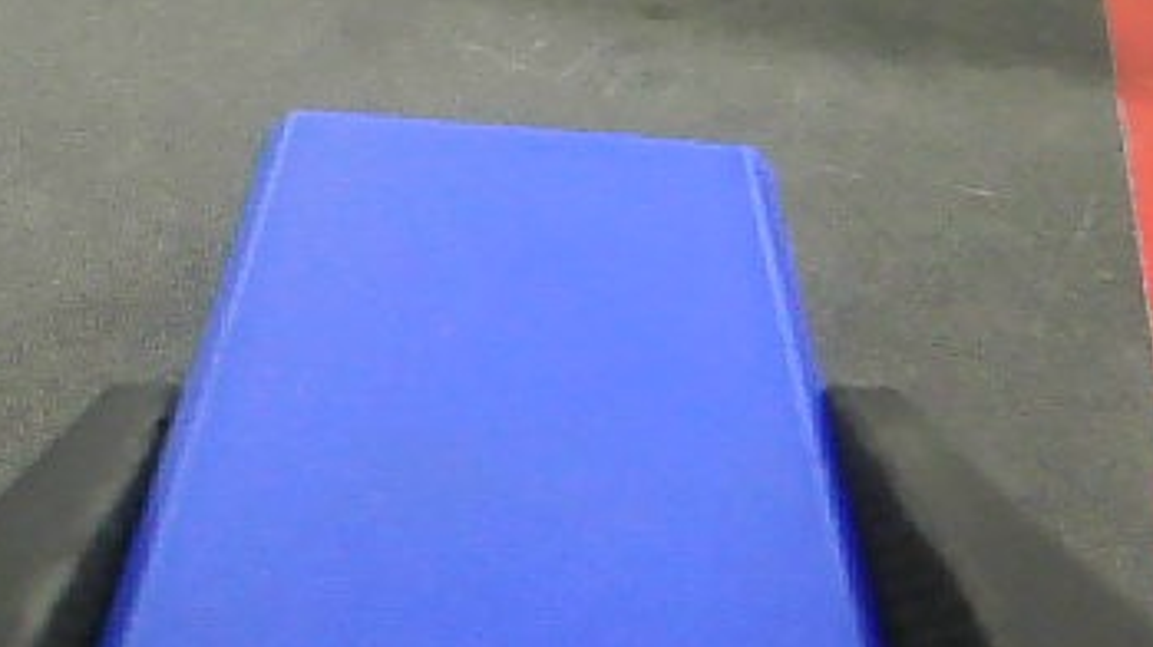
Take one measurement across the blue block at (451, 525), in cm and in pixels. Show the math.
Physical size ≈ 4.5 cm
Endpoints: (142, 523), (845, 529)
Size in the image = √((845 − 142)² + (529 − 523)²) = 703 px
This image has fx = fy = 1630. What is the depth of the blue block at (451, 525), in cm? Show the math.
Depth = focal length × physical size ÷ size in the image = 1630 × 4.5 ÷ 703 = 10.4 cm
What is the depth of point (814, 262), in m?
0.525
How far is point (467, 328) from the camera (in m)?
0.127
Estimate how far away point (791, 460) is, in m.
0.114
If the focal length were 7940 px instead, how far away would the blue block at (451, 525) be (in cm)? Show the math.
Depth = focal length × physical size ÷ size in the image = 7940 × 4.5 ÷ 703 = 50.8 cm
